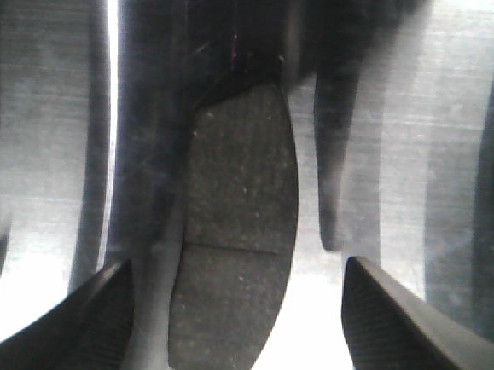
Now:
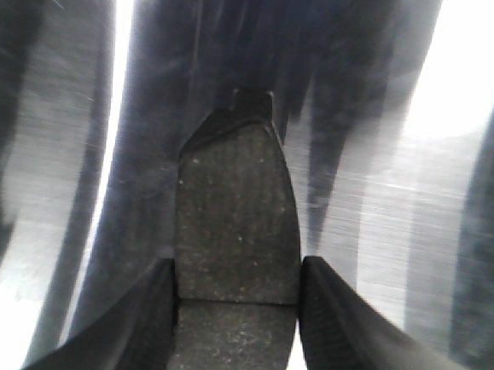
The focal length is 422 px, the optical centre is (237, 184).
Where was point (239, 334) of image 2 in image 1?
moved
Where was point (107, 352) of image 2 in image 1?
on the gripper
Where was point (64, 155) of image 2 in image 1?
[8, 122]
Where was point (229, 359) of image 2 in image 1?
moved
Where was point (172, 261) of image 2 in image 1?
on the gripper
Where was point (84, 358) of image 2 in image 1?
on the gripper
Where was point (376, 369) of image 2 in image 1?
on the gripper
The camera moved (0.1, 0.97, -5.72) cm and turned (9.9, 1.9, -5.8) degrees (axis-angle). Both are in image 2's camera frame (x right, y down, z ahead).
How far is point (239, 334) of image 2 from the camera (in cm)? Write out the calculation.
In image 1: it moved, so can't triangulate
Depth by eye ≈ 11.4 cm
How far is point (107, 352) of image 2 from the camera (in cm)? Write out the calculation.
In image 1: it moves with the camera, so can't triangulate
Depth by eye ≈ 7.2 cm
